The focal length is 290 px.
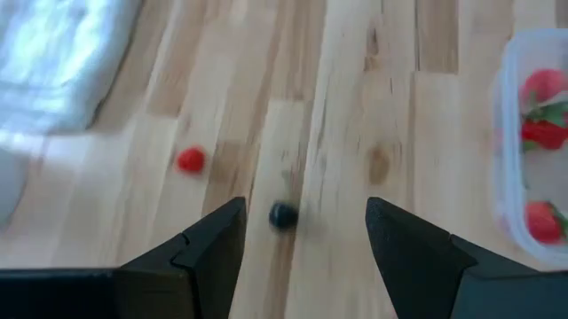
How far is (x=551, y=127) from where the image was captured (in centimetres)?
23.7

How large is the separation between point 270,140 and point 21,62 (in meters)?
0.278

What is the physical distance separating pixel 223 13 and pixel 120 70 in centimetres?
12.9

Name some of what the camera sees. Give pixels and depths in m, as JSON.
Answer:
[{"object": "small dark berry", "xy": [283, 215], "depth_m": 0.236}]

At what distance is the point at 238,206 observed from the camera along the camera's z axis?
9.6cm

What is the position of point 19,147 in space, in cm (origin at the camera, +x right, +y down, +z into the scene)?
(-28.2, -1.5, 30.0)

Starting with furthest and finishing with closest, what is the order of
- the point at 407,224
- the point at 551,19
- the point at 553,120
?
the point at 551,19 > the point at 553,120 > the point at 407,224

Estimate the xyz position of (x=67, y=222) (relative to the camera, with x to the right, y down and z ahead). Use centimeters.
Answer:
(-21.0, 5.9, 27.4)

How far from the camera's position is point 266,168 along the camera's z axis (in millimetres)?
268

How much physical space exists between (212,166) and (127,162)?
88mm

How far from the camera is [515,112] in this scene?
208 millimetres

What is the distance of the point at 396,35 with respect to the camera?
29.0 centimetres

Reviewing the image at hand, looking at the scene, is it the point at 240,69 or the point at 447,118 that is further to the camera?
the point at 240,69

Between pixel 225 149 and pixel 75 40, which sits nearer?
pixel 225 149

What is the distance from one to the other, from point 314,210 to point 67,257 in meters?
0.234

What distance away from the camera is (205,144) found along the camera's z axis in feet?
0.918

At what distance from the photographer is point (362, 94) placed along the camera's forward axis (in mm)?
277

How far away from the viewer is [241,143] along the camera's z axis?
0.907ft
